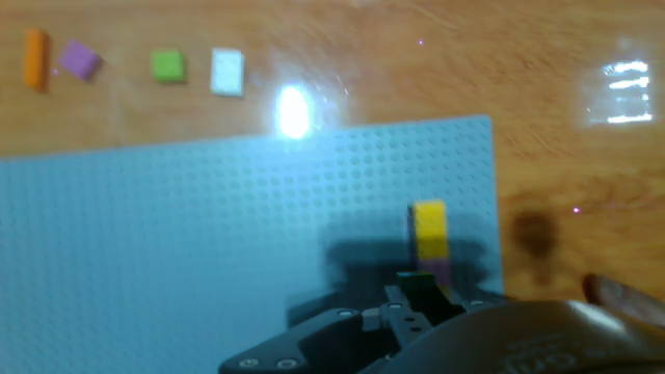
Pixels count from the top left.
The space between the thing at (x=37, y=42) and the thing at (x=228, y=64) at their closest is 0.090 m.
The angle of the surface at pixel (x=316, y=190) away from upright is 90 degrees.
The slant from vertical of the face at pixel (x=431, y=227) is 86 degrees.
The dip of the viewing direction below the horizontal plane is 88 degrees.
